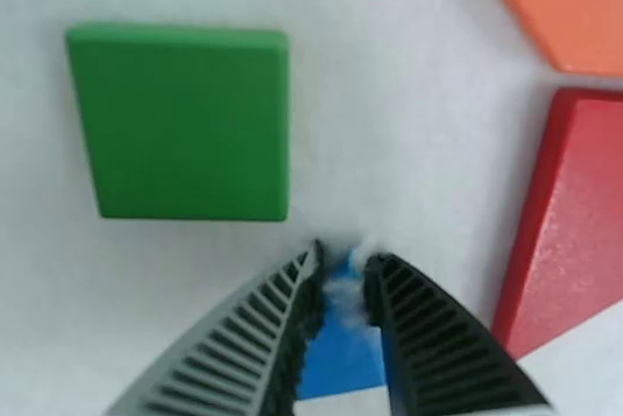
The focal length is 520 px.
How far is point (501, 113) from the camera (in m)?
0.106
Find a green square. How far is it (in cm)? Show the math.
Position in the image: (185, 121)
Edge pixels: (82, 122), (288, 122)
Size in pixels = 288 − 82 = 206 px
Real size ≈ 3.8 cm
Depth = focal length × real size ÷ size in pixels = 520 × 3.8 ÷ 206 = 9.6 cm
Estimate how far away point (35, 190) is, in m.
0.110
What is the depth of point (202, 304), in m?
0.126
